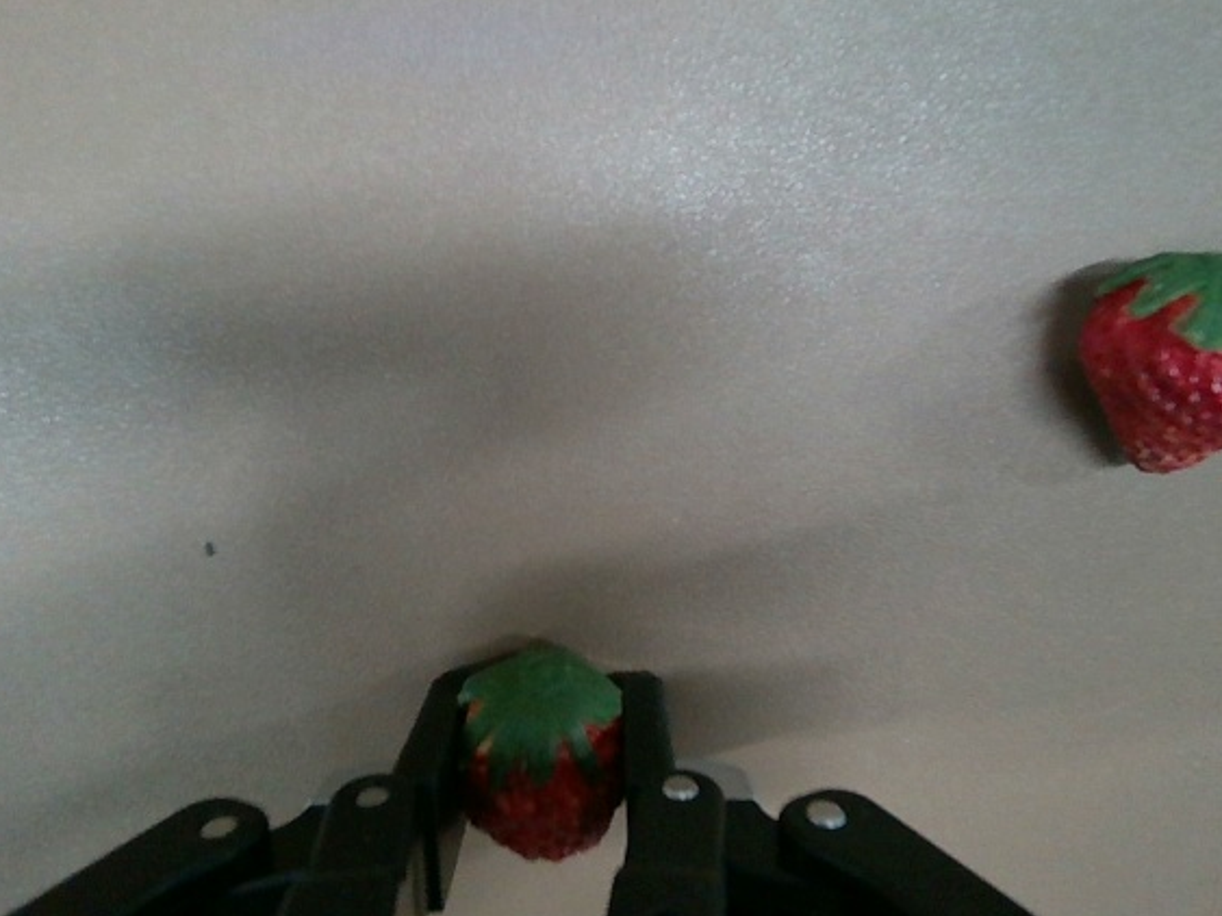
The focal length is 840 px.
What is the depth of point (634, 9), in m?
0.132
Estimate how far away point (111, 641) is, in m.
0.150
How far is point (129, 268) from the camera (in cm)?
13.7
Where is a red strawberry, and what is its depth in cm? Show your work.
Location: (541, 791)
Edge pixels: (538, 645), (547, 858)
Size in pixels = sqrt((547 - 538)^2 + (858 - 645)^2) = 213 px
Real size: about 3.3 cm
Depth = focal length * real size / size in pixels = 840 * 3.3 / 213 = 13.0 cm
